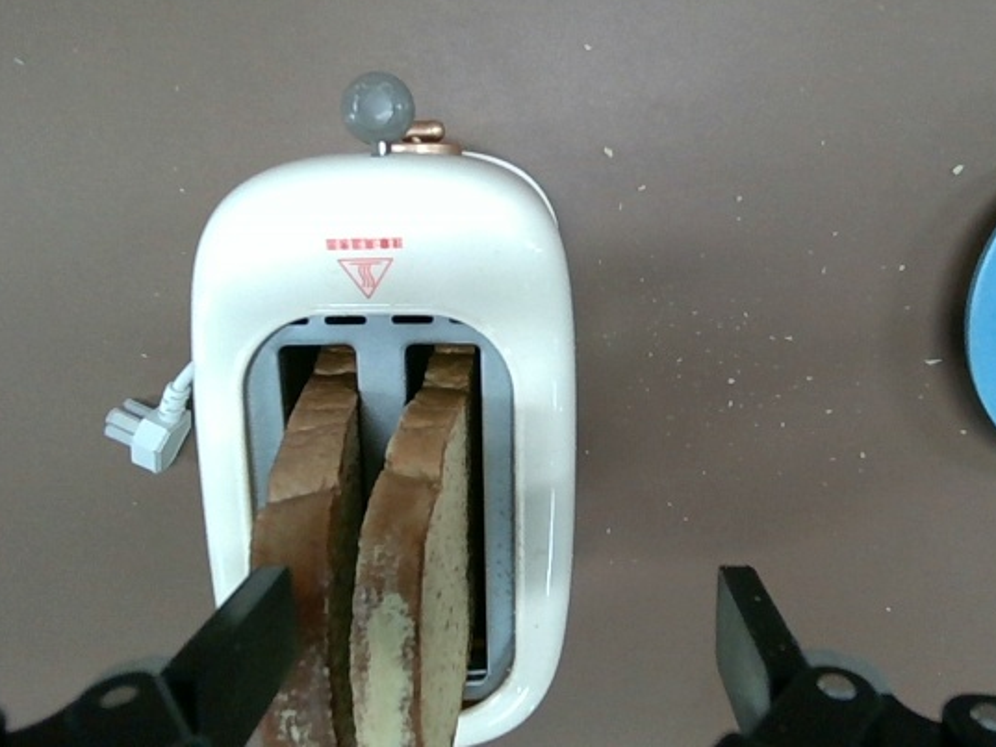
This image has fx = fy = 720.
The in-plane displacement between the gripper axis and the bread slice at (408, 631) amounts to 25 mm left and 18 mm down.
